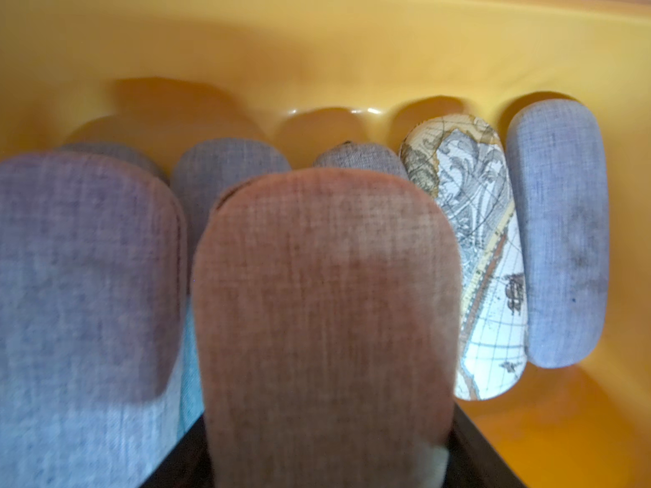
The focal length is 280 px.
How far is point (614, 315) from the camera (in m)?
0.190
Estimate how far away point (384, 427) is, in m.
0.063
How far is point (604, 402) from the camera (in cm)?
19.4
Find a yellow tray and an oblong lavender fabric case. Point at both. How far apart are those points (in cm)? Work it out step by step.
Yellow tray: pixel (308, 75), depth ≈ 13.5 cm
Oblong lavender fabric case: pixel (554, 152), depth ≈ 16.5 cm
Gap in the image plane ≈ 14.4 cm
Depth gap = 16.5 - 13.5 = 3.0 cm
Distance = sqrt(gap in the image plane^2 + depth gap^2) = sqrt(14.4^2 + 3.0^2) = 14.7 cm
